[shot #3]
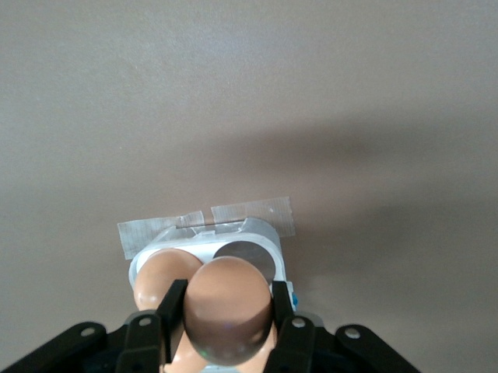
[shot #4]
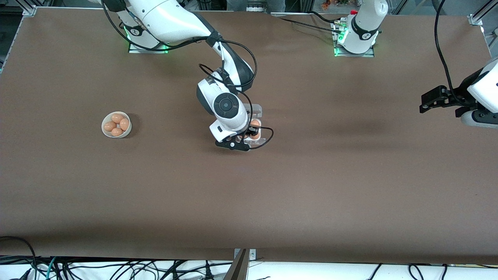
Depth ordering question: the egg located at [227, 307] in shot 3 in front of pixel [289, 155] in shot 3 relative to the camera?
Yes
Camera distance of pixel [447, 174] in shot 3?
About 20.3 cm from the camera.
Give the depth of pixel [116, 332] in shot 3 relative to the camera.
About 11.7 cm.
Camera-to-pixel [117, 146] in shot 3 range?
Depth: 21.3 cm.
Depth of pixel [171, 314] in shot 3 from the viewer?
It's roughly 12.6 cm from the lens.
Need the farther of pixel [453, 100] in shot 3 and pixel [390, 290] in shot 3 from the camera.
The farther one is pixel [390, 290] in shot 3.
